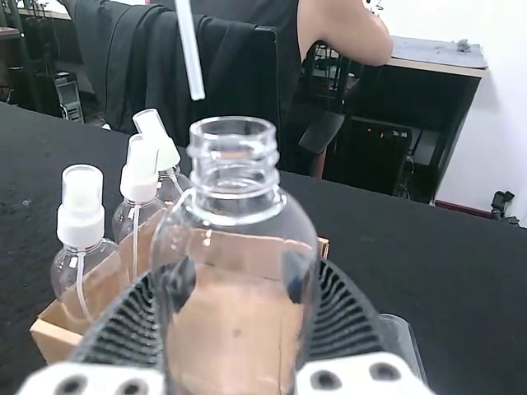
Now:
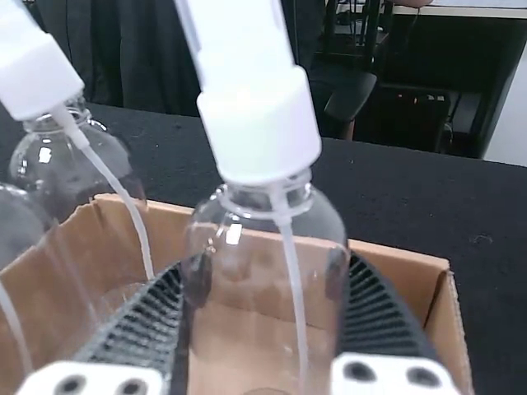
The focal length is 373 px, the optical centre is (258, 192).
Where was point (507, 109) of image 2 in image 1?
[457, 148]
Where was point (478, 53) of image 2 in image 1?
[434, 100]
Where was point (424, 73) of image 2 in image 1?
[389, 113]
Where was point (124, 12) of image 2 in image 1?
[153, 67]
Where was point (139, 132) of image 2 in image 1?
hidden
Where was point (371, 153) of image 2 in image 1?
[315, 179]
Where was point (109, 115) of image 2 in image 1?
hidden
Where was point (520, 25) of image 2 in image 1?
[469, 79]
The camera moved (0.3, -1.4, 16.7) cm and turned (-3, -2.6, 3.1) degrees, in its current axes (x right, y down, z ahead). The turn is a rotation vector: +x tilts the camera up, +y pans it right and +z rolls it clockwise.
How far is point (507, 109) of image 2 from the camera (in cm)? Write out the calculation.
Match in image 1: (457, 148)
Lens distortion: small
With the camera's turn undone = (457, 148) rotated by (3, 2.6, -3.1) degrees = (478, 115)
Parallax in x = 478 - 507 = -29 px
Pixels from centre = 478 - 258 = 220 px
Depth = (focal length * move right - pixels from centre * move ahead) / parallax = (373 * 0.3 - 220 * 16.7) / (-29) = (111.9 - 3674) / (-29) = -3562.1 / (-29) = 122.8 cm
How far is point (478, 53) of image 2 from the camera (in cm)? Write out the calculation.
Match in image 1: (434, 100)
Lens distortion: small
With the camera's turn undone = (434, 100) rotated by (3, 2.6, -3.1) degrees = (452, 66)
Parallax in x = 452 - 478 = -26 px
Pixels from centre = 452 - 258 = 194 px
Depth = (focal length * move right - pixels from centre * move ahead) / parallax = (373 * 0.3 - 194 * 16.7) / (-26) = (111.9 - 3239.8) / (-26) = -3127.9 / (-26) = 120.3 cm
